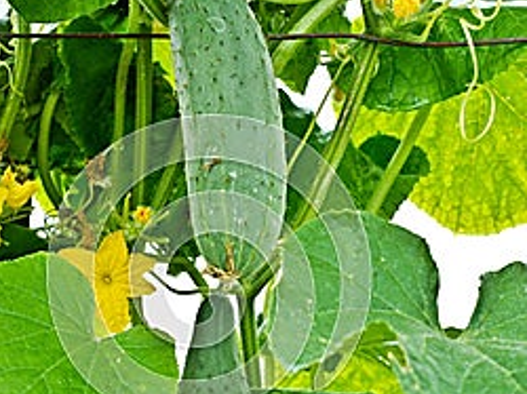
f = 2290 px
[request] I need the width of the yellow flower at (x=112, y=277). [centimeters]
[reply] Approx. 3.8 cm
